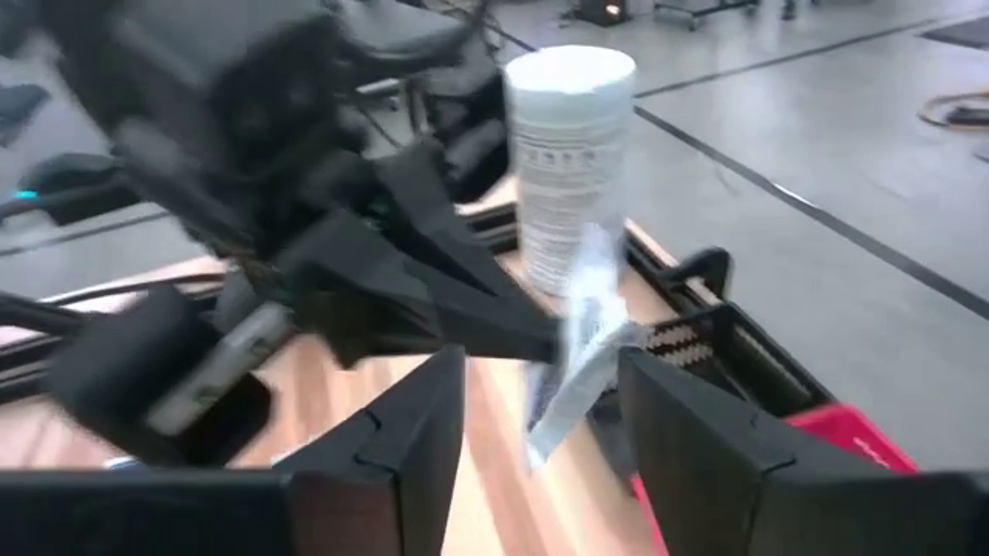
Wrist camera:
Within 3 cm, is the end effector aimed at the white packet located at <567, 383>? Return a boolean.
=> true
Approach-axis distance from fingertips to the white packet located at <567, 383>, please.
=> Roughly 1.8 cm.
